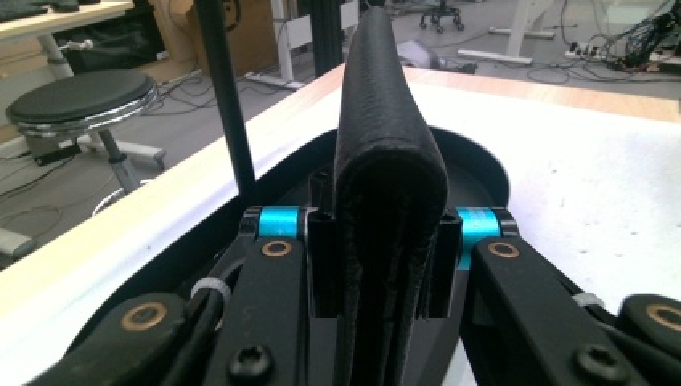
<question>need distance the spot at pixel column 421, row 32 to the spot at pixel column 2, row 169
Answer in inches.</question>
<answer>116.7</answer>
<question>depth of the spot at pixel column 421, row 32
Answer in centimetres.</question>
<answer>302.2</answer>
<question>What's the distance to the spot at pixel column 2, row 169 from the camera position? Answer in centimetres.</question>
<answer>158.1</answer>
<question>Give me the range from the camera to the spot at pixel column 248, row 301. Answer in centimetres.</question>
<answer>6.0</answer>
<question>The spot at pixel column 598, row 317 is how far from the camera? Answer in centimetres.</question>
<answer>6.2</answer>
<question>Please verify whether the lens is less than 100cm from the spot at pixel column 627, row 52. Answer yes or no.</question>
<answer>no</answer>
